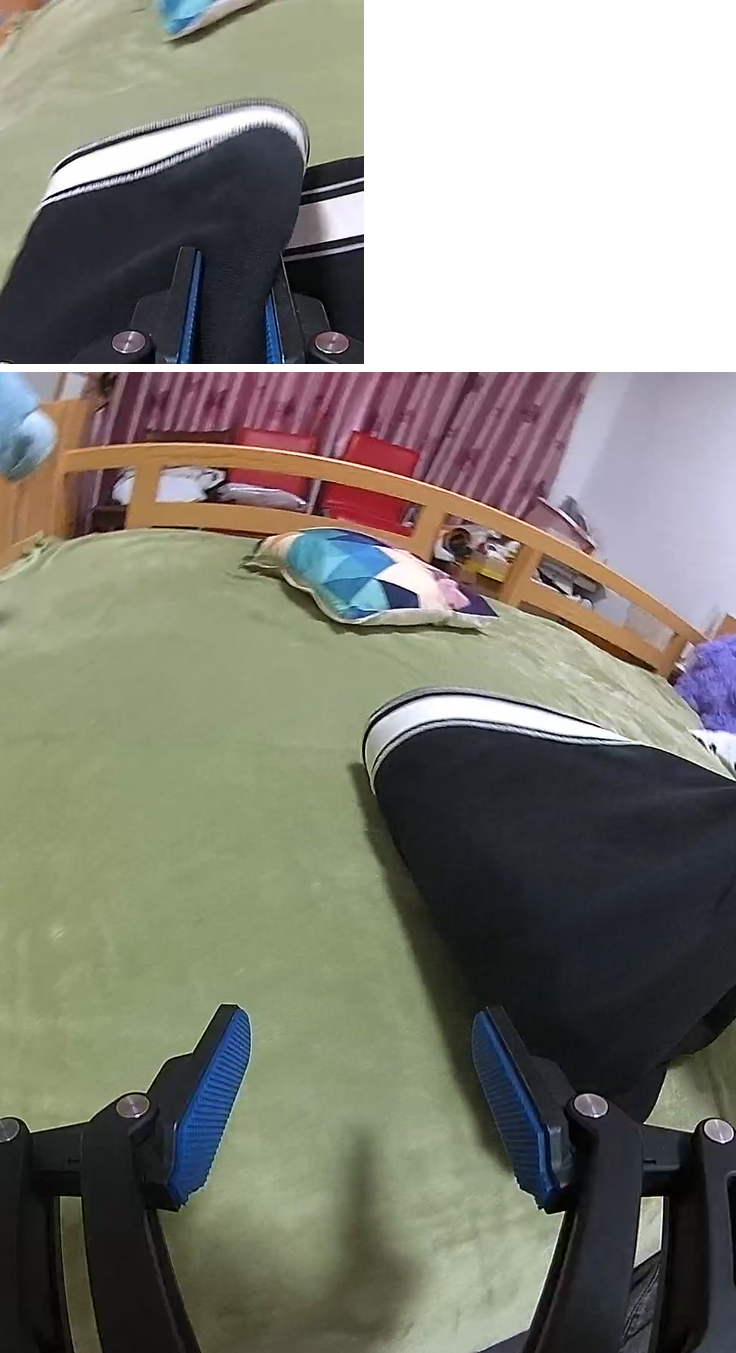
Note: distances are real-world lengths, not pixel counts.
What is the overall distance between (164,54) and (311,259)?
42.6 cm

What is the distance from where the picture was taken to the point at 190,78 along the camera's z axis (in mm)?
508

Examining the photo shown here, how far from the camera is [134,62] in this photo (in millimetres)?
609

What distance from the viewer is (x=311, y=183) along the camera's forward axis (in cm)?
27.0

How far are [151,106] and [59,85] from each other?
0.252 m

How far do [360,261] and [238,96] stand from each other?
257mm

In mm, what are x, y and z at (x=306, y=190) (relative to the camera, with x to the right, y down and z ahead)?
(82, 6, 270)

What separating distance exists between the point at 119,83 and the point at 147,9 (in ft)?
0.891

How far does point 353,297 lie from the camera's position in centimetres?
21.3

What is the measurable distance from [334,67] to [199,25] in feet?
0.762

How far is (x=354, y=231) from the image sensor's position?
23.6cm

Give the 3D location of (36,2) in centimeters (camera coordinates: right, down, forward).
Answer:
(-47.0, -54.8, 118.4)

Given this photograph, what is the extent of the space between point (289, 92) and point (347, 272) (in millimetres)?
233

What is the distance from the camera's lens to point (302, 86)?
0.406m

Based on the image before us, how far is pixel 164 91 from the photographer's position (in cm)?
50.9

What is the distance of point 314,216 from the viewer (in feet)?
0.843

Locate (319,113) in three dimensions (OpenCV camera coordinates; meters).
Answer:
(0.125, -0.062, 0.368)

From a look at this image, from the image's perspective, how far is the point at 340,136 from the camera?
337mm
